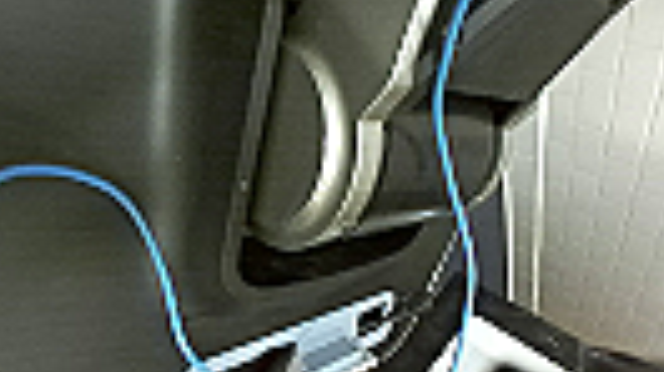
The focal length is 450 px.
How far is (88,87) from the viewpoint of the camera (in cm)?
21.0

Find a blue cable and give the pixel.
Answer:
(445, 128)

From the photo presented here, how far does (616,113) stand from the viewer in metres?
0.96

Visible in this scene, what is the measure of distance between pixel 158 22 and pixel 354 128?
109 millimetres

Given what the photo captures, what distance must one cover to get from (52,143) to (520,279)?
1.94 metres

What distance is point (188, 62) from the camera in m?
0.23

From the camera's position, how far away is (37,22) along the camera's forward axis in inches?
7.55

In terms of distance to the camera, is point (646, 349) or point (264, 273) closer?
point (264, 273)

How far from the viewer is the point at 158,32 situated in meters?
0.22

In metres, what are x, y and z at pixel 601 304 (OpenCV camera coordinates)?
(0.981, 0.432, 1.594)

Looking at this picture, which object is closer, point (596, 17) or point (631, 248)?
point (596, 17)

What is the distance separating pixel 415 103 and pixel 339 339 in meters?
0.25

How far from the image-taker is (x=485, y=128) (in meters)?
0.29

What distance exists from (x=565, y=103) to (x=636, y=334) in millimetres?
1077

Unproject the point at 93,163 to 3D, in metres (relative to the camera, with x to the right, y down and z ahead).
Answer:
(-0.114, -0.011, 0.219)

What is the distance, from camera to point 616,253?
1329 millimetres

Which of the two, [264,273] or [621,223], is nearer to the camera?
[264,273]

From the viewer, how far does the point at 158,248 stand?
0.814 ft
